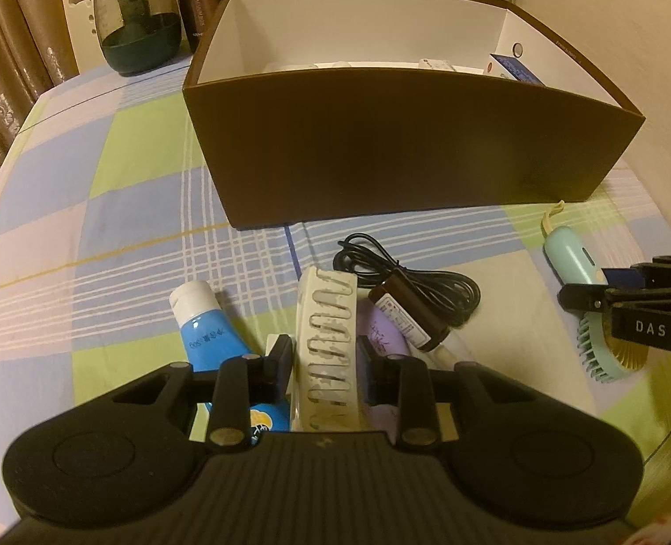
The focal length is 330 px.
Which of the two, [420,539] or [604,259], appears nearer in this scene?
[420,539]

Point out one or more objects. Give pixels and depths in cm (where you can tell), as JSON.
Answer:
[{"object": "brown bottle", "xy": [407, 320], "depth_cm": 17.4}, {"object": "checked tablecloth", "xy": [112, 230], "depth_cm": 22.6}, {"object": "dark glass jar", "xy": [134, 28]}, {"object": "black cable", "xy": [412, 274]}, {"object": "brown box", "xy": [402, 146], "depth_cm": 18.0}, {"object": "blue tube", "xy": [211, 336], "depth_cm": 17.2}]

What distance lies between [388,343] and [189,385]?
4.44 inches

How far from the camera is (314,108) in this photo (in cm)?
14.9

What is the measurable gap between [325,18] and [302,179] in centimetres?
24.9

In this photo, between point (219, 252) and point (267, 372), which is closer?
point (267, 372)

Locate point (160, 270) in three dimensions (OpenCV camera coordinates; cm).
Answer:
(-12.5, -0.1, 21.3)

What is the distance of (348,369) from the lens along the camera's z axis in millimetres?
141

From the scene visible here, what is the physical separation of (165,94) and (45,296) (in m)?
0.270

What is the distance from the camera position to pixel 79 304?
194 mm

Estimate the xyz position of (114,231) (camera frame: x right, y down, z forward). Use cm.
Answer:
(-18.2, -3.3, 22.6)

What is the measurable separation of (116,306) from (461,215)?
0.269m

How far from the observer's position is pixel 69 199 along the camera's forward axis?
0.239 m

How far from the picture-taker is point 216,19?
194 mm

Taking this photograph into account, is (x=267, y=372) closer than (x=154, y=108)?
Yes

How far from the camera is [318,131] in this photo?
162 mm

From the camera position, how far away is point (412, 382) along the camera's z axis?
8.9 cm

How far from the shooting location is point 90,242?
0.219 m
